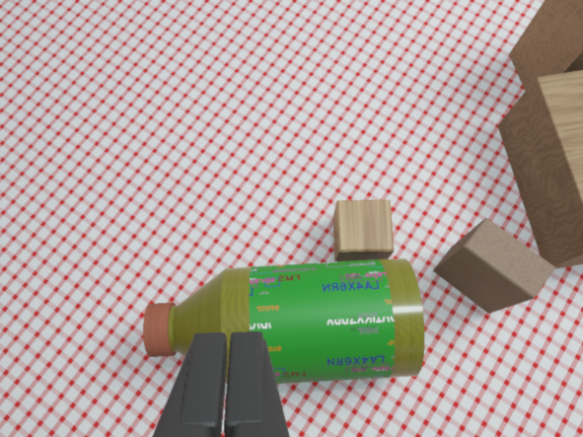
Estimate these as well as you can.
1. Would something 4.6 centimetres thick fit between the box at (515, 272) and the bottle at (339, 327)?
no
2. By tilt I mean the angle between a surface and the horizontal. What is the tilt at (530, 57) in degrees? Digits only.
90
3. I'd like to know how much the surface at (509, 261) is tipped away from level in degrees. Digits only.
0
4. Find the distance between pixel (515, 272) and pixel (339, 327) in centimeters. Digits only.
9.7
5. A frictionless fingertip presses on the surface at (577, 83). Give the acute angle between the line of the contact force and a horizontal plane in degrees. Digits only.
90
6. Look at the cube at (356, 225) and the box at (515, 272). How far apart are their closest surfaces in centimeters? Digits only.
3.1
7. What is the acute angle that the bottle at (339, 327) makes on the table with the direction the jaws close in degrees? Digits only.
1
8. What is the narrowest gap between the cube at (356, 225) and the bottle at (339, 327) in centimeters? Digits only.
0.6
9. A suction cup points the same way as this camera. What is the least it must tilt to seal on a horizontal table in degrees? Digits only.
19
